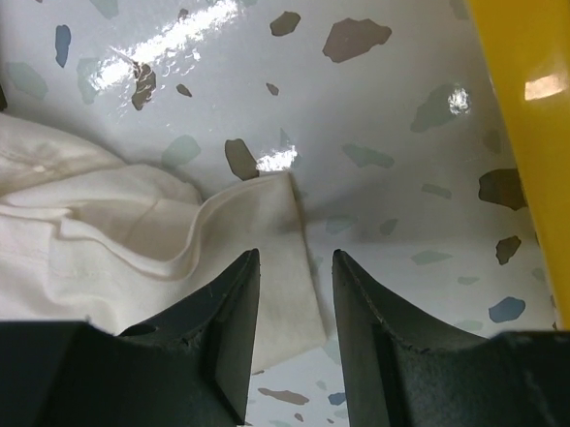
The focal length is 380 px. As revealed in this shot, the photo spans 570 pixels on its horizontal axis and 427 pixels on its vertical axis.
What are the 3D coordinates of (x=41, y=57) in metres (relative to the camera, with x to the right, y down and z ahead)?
(-0.096, -0.061, 0.151)

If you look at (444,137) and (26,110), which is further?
(26,110)

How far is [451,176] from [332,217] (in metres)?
0.047

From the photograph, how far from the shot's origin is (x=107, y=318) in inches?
6.82

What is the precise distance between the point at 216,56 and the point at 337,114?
0.047 meters

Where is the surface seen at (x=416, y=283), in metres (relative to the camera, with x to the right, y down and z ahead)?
(0.056, 0.030, 0.160)

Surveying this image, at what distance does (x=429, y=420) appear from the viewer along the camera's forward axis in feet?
0.164

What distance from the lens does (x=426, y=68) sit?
0.382ft

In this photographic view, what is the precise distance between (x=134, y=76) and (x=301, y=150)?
0.069 m

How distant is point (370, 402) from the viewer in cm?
7.2

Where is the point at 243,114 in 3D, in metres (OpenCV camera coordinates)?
(-0.015, -0.036, 0.141)

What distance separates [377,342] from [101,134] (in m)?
0.146

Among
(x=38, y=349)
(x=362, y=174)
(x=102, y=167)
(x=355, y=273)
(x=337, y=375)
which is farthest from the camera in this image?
(x=337, y=375)

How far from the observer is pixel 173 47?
135mm

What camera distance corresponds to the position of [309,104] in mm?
132

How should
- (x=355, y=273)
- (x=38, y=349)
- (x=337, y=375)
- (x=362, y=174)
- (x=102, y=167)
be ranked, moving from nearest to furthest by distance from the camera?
(x=38, y=349), (x=355, y=273), (x=362, y=174), (x=102, y=167), (x=337, y=375)

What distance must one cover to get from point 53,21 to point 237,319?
13.0 centimetres

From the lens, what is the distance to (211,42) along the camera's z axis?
0.428ft

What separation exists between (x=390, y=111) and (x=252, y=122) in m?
0.050

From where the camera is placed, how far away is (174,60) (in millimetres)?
137

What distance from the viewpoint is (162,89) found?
0.144m

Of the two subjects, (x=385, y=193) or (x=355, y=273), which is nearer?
(x=355, y=273)
